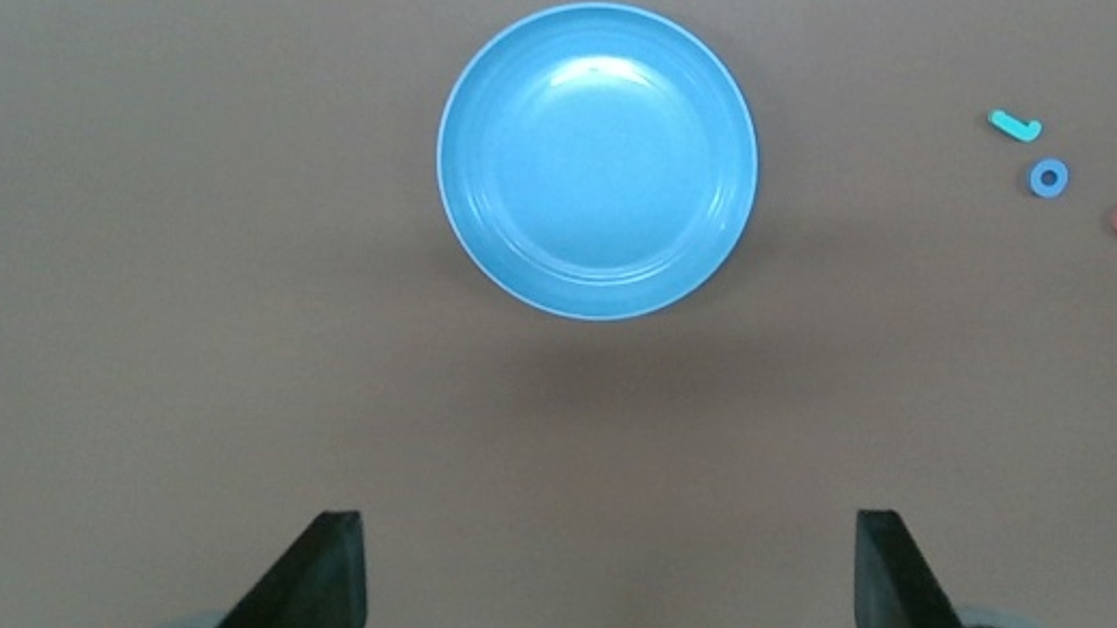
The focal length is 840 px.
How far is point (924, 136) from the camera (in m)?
0.540
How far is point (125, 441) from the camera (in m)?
0.567
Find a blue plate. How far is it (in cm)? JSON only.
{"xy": [599, 162], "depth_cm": 53.4}
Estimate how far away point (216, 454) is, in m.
0.570
